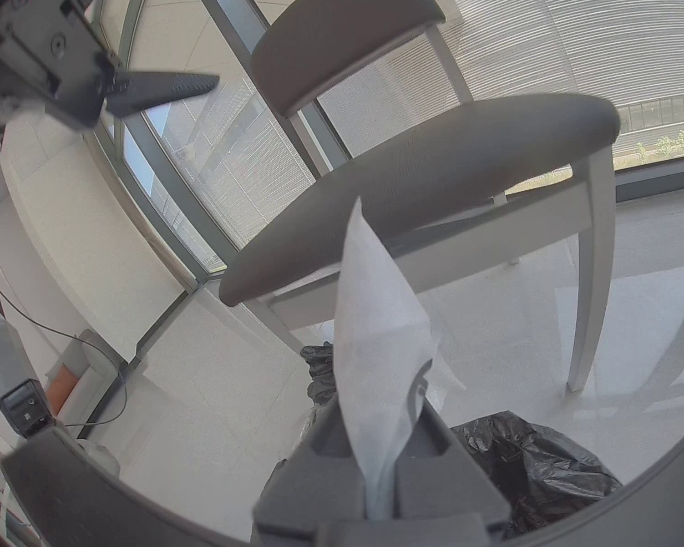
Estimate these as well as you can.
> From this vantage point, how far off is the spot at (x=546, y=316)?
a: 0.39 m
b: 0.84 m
a: 0.39 m
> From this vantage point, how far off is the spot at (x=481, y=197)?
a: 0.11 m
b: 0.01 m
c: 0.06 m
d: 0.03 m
a: 0.11 m
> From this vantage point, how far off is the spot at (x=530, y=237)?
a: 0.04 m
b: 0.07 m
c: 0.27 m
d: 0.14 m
d: 0.14 m
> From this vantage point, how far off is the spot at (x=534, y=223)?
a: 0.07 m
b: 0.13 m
b: 0.13 m
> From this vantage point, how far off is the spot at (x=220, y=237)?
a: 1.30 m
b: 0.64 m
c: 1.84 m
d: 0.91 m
c: 1.84 m
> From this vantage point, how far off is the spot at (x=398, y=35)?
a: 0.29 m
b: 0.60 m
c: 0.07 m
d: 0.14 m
a: 0.29 m
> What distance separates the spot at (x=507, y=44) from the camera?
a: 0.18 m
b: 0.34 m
b: 0.34 m
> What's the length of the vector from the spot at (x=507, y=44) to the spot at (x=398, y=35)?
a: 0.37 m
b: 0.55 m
a: 0.37 m
